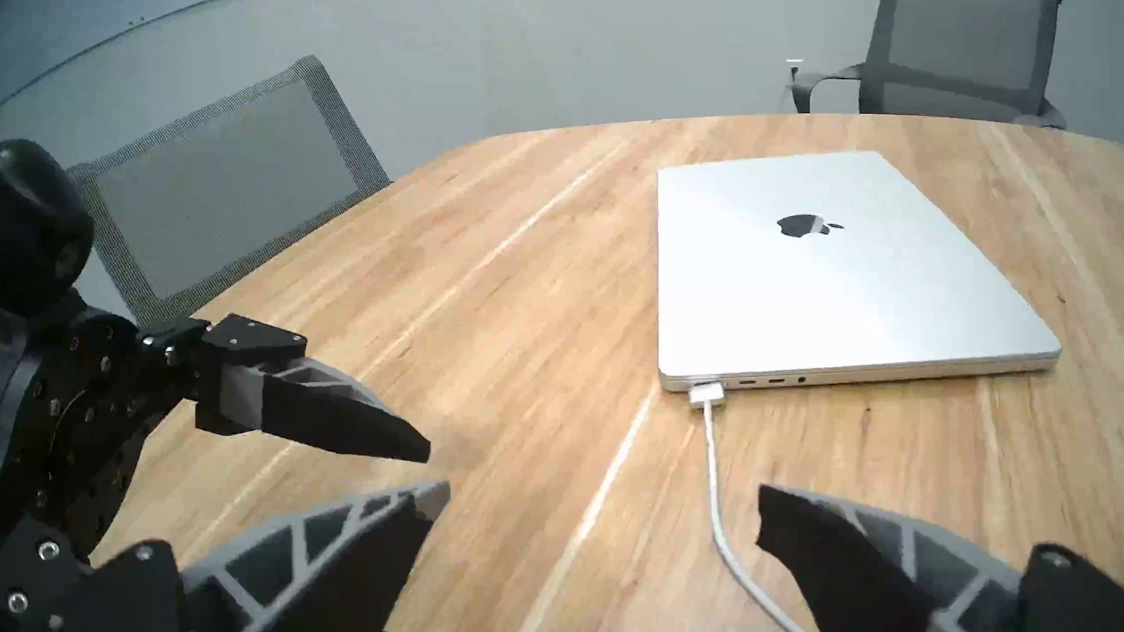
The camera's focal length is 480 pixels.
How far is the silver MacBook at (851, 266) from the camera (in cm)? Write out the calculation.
Physical span ≈ 21.6 cm
Opposite edges: (658, 279), (986, 258)
Apparent span = sqrt((986 - 658)^2 + (279 - 258)^2) = 329 px
Depth = focal length * physical span / apparent span = 480 * 21.6 / 329 = 31.5 cm
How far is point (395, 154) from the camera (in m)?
1.980
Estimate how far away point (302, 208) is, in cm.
75.7
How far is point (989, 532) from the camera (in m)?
0.174
